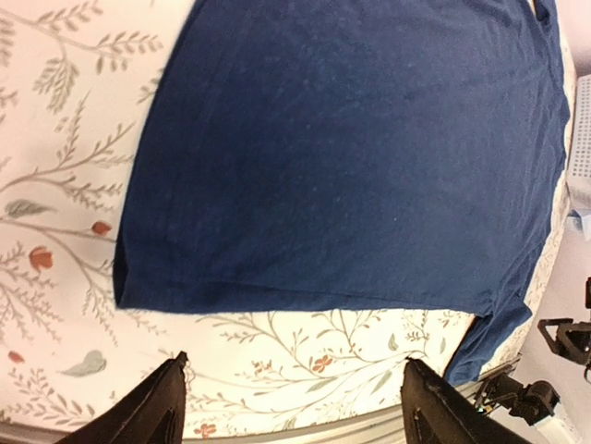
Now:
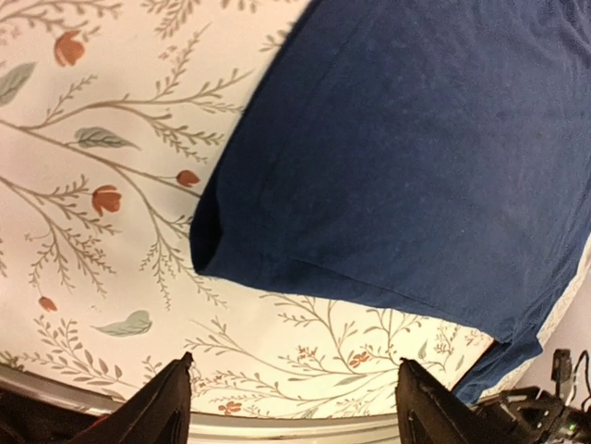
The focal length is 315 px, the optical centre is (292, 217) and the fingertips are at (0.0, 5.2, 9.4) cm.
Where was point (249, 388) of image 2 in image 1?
[217, 409]
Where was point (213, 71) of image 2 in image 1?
[101, 131]
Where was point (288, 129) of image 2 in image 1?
[177, 166]
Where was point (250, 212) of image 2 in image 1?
[157, 247]
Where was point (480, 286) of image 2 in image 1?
[436, 267]
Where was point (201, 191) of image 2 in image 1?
[115, 236]
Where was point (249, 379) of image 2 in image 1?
[214, 400]
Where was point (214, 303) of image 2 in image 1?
[155, 334]
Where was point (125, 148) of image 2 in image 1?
[45, 212]
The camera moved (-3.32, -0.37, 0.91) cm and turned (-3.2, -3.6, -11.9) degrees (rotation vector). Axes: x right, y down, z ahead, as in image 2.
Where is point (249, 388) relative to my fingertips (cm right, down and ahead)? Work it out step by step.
In image 1: (217, 409)
Lens distortion: too large to triangulate
Depth by eye ≈ 17.0 cm
Right of the camera ≈ -2.6 cm
Down from the camera ≈ 10.3 cm
From the fingertips = (right, down, depth) - fingertips = (-2.6, 10.3, 17.0) - (0.0, 5.2, 9.4) = (-2.6, 5.1, 7.6) cm
Is that point where the fingertips would close? no
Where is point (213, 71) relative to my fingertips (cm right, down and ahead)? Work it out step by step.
In image 1: (101, 131)
Lens distortion: too large to triangulate
Depth by eye ≈ 10.2 cm
Right of the camera ≈ -2.8 cm
Down from the camera ≈ -5.2 cm
From the fingertips = (right, down, depth) - fingertips = (-2.8, -5.2, 10.2) - (0.0, 5.2, 9.4) = (-2.8, -10.4, 0.8) cm
Is that point where the fingertips would close? no
